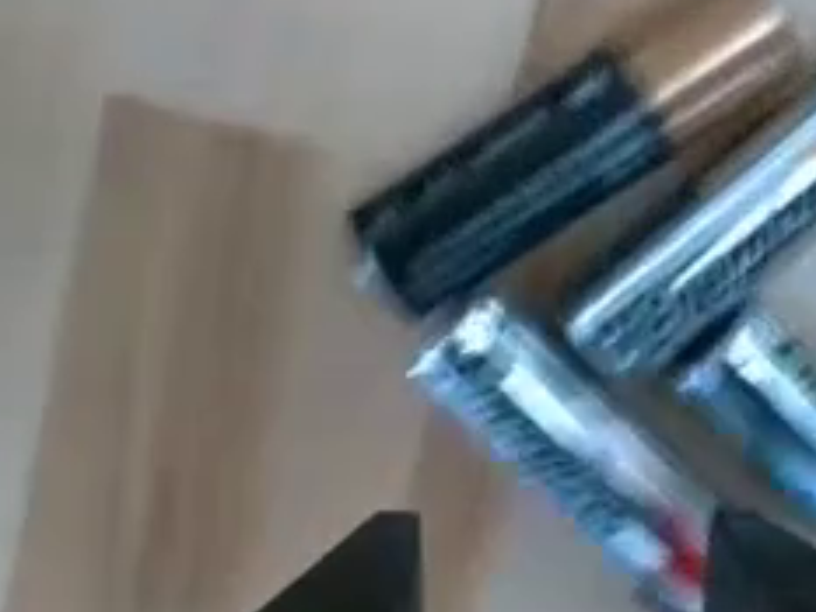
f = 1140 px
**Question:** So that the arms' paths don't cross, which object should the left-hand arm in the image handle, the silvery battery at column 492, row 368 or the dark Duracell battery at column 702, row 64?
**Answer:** The silvery battery.

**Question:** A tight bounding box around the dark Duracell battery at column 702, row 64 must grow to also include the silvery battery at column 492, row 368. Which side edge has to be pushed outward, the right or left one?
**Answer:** Left.

